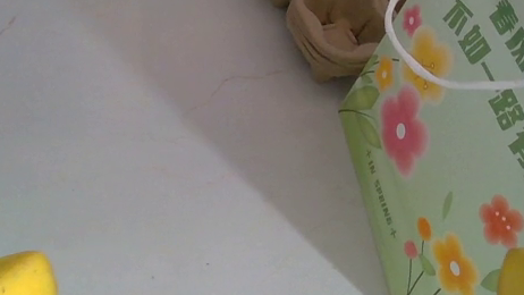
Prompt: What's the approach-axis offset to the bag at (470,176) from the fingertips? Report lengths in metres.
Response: 0.160 m

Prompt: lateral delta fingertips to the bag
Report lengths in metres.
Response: right by 0.122 m

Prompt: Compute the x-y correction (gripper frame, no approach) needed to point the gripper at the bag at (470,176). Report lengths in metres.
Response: right by 0.122 m and down by 0.084 m

